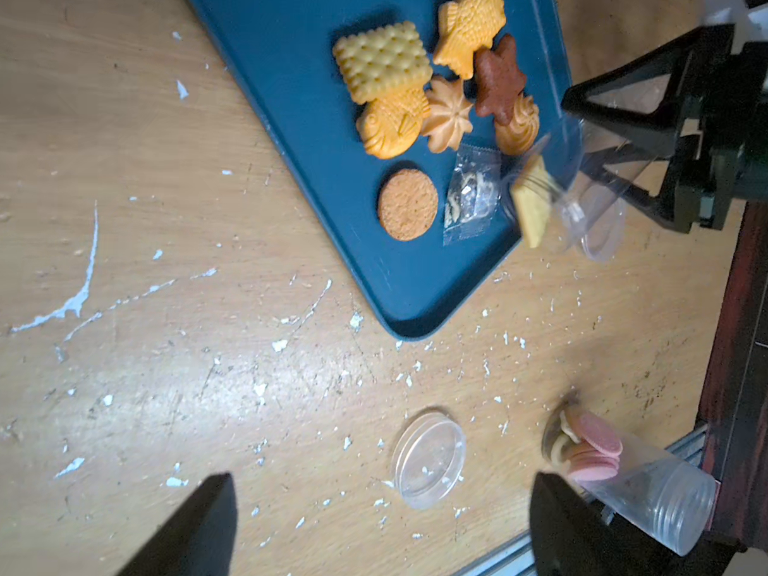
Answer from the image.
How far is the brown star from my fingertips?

9.8 inches, roughly.

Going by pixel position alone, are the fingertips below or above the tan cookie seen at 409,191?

The fingertips appear below the tan cookie seen at 409,191 in the image.

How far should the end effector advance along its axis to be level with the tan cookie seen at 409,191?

Approx. 7.4 inches.

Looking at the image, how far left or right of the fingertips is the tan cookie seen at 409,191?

Best guess: 0.8 inches to the right.

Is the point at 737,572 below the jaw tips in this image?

Yes.

